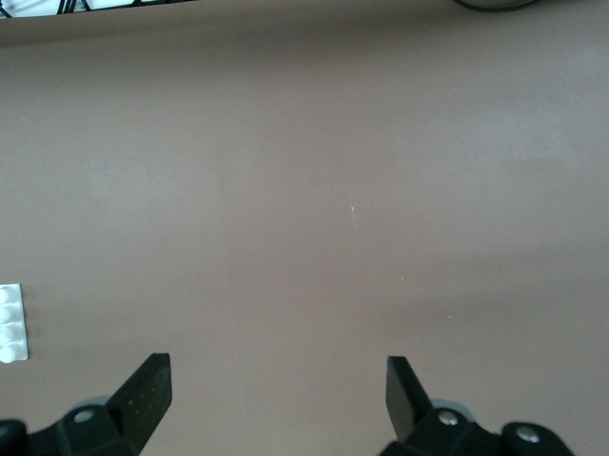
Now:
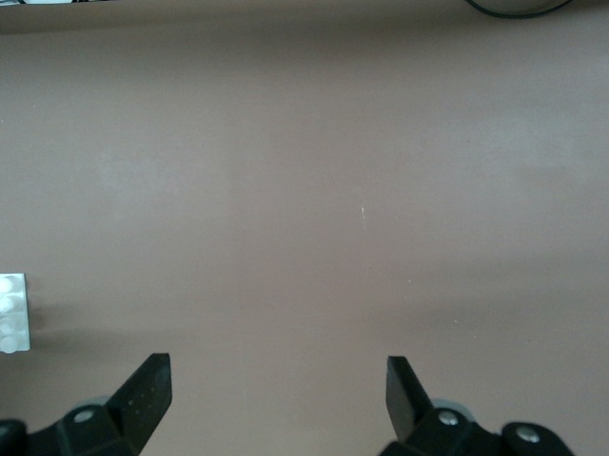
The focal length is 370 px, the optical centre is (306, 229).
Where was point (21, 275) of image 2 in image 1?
[17, 285]
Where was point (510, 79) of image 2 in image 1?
[495, 72]
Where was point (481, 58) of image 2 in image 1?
[465, 53]
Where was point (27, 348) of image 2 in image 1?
[25, 357]
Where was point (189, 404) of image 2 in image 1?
[187, 407]
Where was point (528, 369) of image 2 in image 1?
[524, 362]
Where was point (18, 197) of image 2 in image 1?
[11, 208]
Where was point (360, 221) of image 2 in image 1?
[350, 220]
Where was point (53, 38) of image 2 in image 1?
[40, 50]
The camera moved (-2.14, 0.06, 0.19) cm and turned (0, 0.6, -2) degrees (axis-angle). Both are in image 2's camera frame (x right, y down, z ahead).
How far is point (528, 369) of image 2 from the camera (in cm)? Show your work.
Same point in image 1: (524, 362)
Lens distortion: small
With the camera's turn undone = (524, 362) rotated by (0, -0.6, 2) degrees = (514, 369)
Parallax in x = 514 - 528 = -14 px
Pixels from centre = 514 - 306 = 208 px
Depth = (focal length × move right - pixels from centre × move ahead) / parallax = (370 × (-2.14) - 208 × 0.19) / (-14) = (-791.8 - 39.52) / (-14) = -831.32 / (-14) = 59.4 cm
